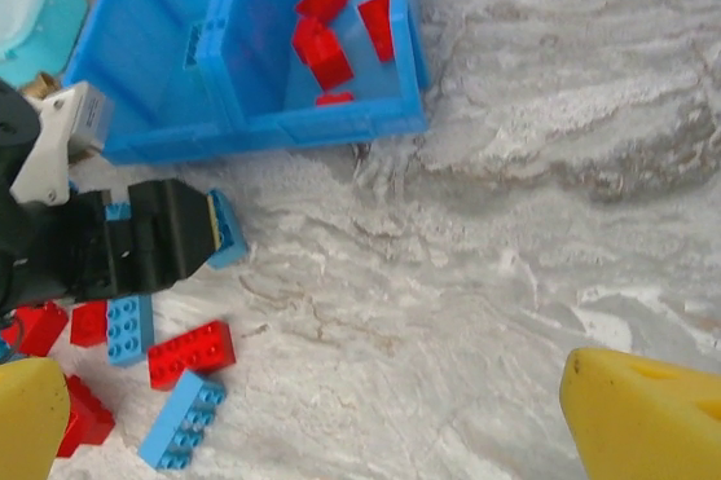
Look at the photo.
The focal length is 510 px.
Question: How far from the tips of my gripper is the blue brick at (175, 434) (cm)? Leave out the unit.
Answer: 30

